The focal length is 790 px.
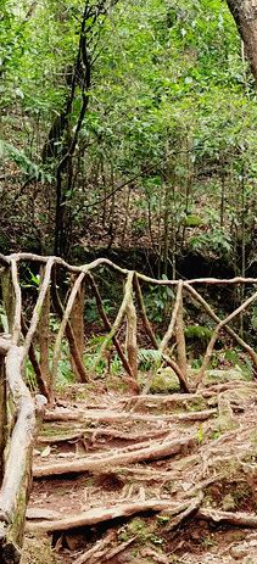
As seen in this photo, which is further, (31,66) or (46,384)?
(31,66)

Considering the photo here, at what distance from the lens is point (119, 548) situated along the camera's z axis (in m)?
4.32

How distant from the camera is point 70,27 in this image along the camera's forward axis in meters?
10.3

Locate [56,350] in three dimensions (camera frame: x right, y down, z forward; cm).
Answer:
(-55, 53, 612)

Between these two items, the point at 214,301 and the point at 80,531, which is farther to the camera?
the point at 214,301

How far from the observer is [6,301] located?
219 inches

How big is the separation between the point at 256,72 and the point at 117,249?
5.86 metres

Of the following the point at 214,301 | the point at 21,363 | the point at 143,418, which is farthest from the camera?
the point at 214,301

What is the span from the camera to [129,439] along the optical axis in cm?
540

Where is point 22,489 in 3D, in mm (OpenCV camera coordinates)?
(-315, 610, 2303)

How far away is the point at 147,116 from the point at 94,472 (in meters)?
6.74

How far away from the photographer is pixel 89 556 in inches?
168

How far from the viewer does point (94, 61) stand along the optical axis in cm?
1055

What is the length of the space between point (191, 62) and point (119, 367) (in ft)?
15.7

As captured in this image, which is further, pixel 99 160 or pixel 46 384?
pixel 99 160

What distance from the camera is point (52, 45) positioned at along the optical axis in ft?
34.5

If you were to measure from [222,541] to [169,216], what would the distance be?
24.9ft

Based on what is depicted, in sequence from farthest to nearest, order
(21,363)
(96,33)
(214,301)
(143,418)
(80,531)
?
1. (214,301)
2. (96,33)
3. (143,418)
4. (80,531)
5. (21,363)

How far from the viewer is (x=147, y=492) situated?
478cm

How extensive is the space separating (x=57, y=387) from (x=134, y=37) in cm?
562

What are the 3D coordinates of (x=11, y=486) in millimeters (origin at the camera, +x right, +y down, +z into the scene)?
(-311, 540, 2066)

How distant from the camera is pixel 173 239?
11.6m

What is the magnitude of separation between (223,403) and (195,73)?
6.25 m
